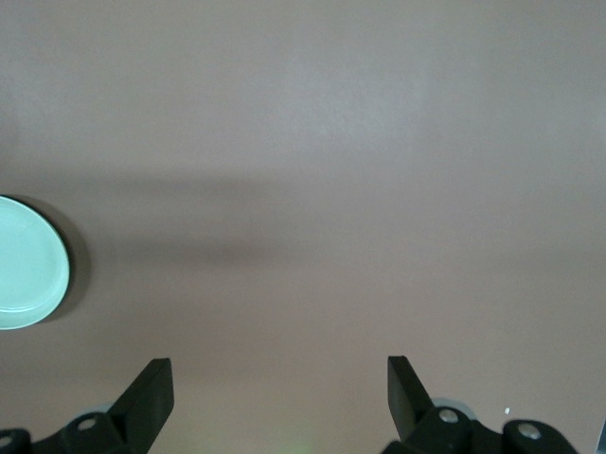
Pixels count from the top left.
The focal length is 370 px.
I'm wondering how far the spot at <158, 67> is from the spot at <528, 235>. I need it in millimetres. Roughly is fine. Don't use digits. five hundred ninety-two millimetres
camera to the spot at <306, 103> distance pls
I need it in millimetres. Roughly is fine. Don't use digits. five hundred one millimetres
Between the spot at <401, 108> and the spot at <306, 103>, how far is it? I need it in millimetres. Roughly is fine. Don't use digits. one hundred thirty-four millimetres
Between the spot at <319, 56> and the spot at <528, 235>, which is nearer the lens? the spot at <319, 56>
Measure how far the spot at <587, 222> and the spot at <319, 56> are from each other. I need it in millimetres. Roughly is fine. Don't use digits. four hundred eighty-two millimetres
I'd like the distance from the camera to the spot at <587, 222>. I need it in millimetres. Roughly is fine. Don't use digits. five hundred sixty-five millimetres
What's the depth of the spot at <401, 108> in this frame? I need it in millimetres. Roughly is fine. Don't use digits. five hundred nine millimetres
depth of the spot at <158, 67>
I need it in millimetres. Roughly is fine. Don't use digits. four hundred eighty millimetres
